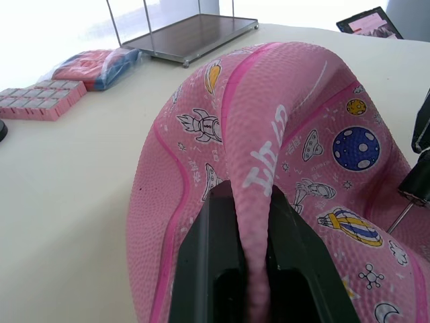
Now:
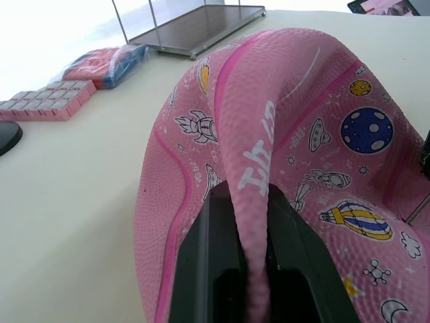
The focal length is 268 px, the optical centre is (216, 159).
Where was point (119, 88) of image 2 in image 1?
[110, 91]
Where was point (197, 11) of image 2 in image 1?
[192, 19]
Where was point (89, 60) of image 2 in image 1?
[80, 60]
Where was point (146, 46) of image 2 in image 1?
[140, 51]
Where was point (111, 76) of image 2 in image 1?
[103, 78]
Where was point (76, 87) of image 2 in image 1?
[67, 87]
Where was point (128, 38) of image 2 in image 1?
[122, 41]
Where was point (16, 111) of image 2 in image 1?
[2, 108]
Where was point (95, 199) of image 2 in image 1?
[81, 202]
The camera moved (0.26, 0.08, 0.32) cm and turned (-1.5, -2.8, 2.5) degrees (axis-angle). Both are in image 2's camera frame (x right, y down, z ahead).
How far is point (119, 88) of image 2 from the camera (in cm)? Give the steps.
In image 1: (110, 91)
Lens distortion: small
Corrected for the turn = (110, 91) rotated by (1.5, 2.8, -2.5) degrees = (121, 89)
Parallax in x = 121 − 119 = 2 px, too small to triangulate
Estimated depth ≈ 44.2 cm
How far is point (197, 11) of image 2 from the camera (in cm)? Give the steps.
In image 1: (192, 19)
Lens distortion: small
Corrected for the turn = (192, 19) rotated by (1.5, 2.8, -2.5) degrees = (199, 11)
Parallax in x = 199 − 197 = 2 px, too small to triangulate
Estimated depth ≈ 70.3 cm
